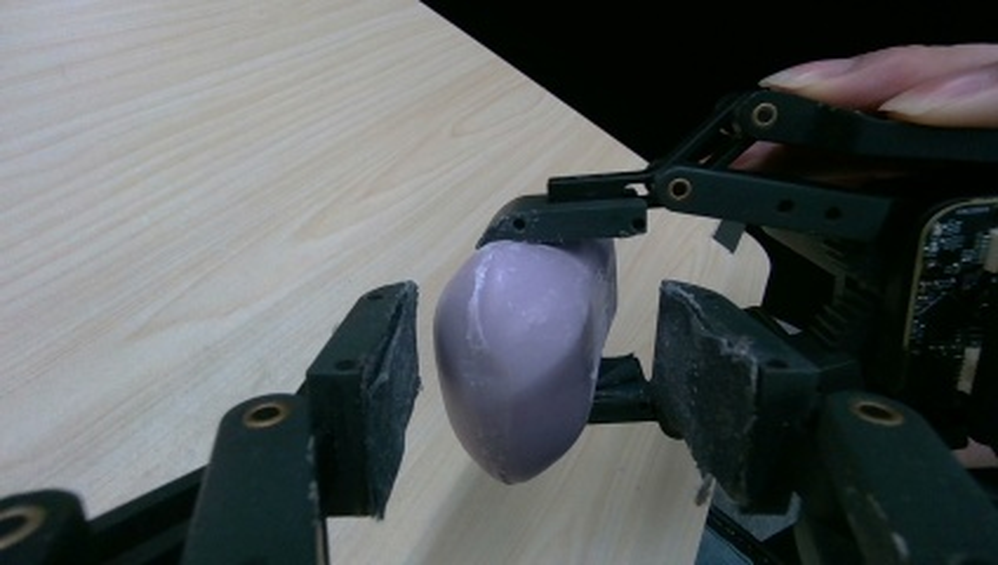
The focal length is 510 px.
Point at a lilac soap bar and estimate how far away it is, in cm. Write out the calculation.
Location: (528, 300)
Endpoints: (524, 243), (524, 481)
Apparent span = 481 - 243 = 238 px
Physical span ≈ 5.2 cm
Distance from the camera = focal length · physical span / apparent span = 510 · 5.2 / 238 = 11.1 cm
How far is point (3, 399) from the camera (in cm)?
18.6
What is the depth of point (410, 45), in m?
0.43
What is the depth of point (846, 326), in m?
0.12
